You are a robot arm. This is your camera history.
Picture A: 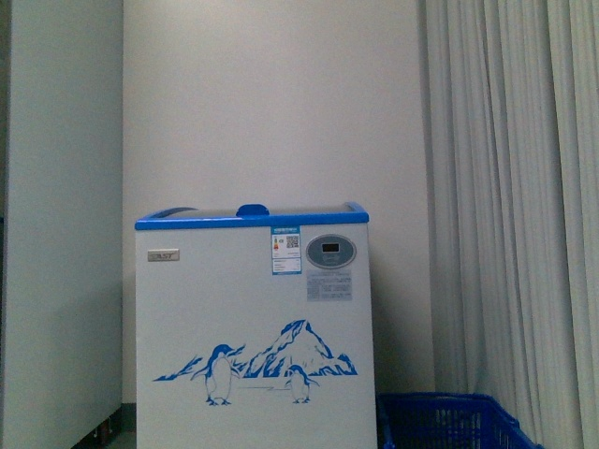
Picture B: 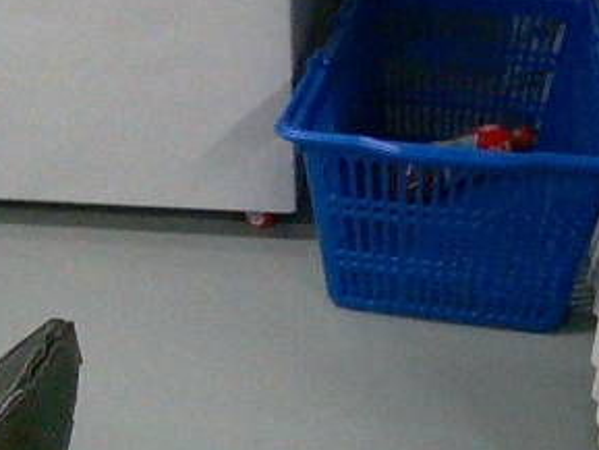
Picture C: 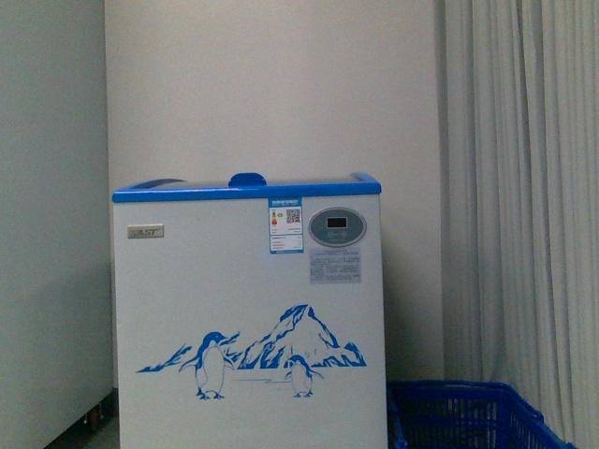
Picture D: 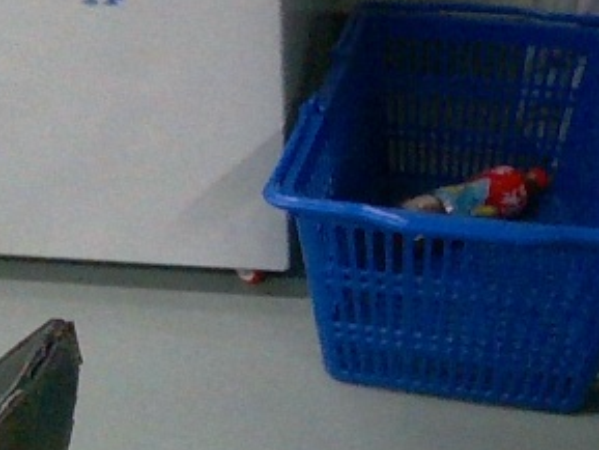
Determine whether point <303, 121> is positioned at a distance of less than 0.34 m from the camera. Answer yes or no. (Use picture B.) No.
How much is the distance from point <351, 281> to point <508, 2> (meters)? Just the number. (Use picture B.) 0.410
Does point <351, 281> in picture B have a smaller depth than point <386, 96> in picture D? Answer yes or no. Yes.
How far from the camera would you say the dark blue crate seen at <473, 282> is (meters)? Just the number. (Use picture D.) 0.740
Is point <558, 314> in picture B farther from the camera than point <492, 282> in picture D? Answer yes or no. Yes.
